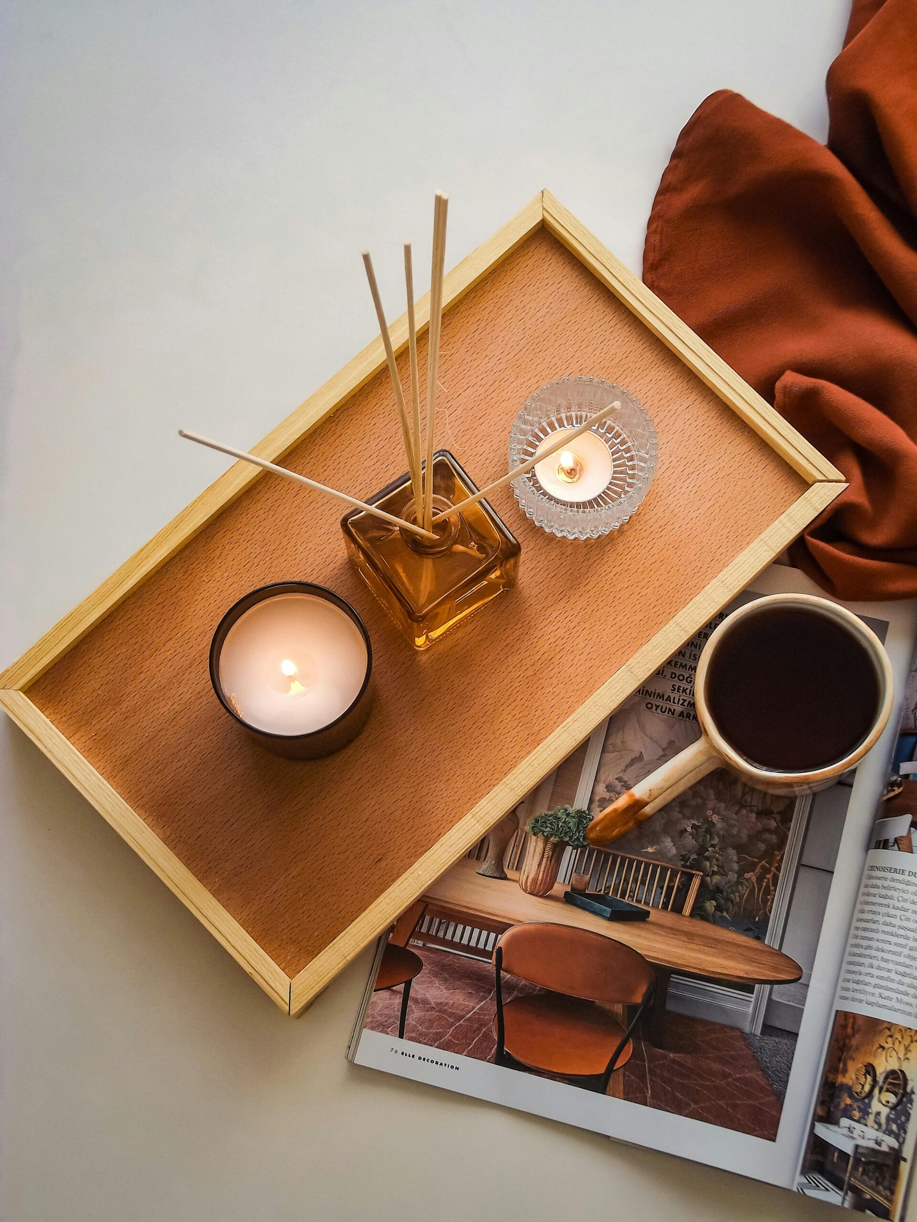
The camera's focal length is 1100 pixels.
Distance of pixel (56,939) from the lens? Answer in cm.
63.6 centimetres.
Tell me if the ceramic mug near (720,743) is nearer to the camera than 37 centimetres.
No.
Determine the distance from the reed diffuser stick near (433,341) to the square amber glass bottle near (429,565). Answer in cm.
13.1 centimetres.
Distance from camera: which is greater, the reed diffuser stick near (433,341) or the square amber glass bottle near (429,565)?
The square amber glass bottle.
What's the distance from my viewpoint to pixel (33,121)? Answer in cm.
72.2 centimetres.
